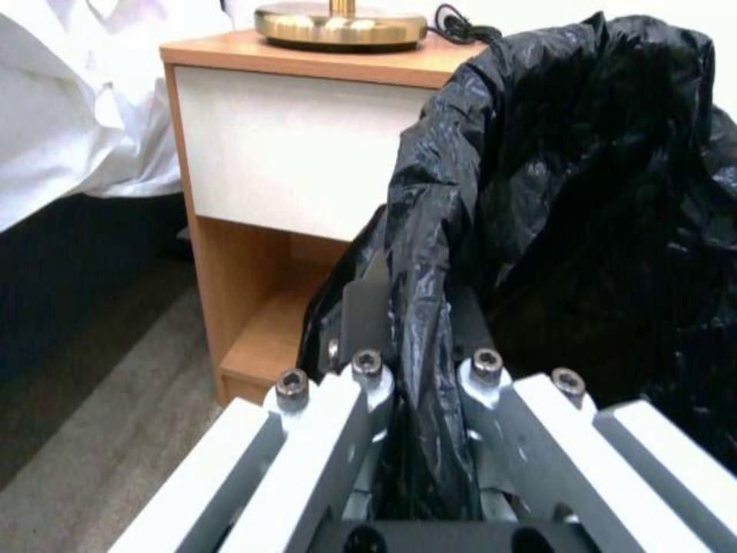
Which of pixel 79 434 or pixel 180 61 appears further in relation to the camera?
pixel 79 434

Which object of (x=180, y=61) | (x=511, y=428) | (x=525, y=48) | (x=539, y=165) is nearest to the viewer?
(x=511, y=428)

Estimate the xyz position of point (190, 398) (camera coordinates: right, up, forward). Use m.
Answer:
(-0.316, -0.166, 0.669)

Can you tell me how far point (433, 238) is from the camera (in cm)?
10.6

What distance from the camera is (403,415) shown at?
0.294 feet

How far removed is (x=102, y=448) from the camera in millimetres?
590

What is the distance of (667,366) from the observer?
0.191 m

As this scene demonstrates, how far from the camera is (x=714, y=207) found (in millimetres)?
161

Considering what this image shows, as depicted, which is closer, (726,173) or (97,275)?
(726,173)

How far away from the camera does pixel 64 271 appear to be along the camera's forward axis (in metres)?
0.462

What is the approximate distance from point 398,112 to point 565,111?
0.253 metres

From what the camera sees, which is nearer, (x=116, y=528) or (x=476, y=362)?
(x=476, y=362)

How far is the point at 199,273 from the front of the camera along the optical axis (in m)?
0.559

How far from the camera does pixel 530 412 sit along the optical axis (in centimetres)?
7.6

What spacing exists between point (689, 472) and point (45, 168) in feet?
1.533

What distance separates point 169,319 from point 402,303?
2.767 ft

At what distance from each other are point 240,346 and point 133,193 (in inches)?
9.98

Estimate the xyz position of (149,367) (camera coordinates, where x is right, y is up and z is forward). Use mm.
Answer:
(-418, -133, 715)

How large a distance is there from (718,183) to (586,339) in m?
0.078

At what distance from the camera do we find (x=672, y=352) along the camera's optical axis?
0.620ft

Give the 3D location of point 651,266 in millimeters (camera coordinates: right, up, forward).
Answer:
(142, 3, 184)

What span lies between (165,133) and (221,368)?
290 millimetres

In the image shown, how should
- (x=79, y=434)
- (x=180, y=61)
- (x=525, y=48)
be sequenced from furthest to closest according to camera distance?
(x=79, y=434), (x=180, y=61), (x=525, y=48)
